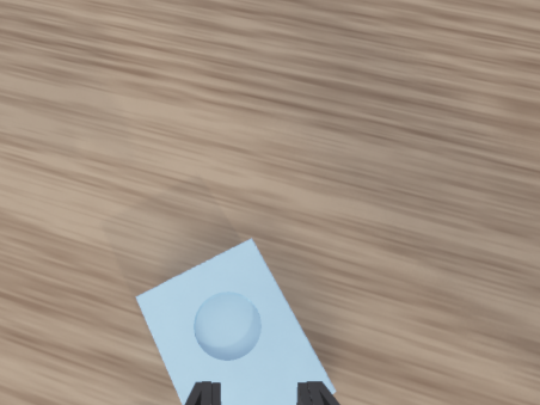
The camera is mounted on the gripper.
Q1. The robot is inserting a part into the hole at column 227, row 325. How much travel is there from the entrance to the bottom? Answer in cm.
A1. approx. 0.4 cm

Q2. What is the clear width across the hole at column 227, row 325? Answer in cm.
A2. approx. 2.4 cm

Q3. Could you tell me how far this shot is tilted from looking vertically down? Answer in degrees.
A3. approx. 22 deg

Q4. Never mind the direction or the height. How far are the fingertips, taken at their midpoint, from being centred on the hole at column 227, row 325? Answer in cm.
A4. approx. 3.3 cm

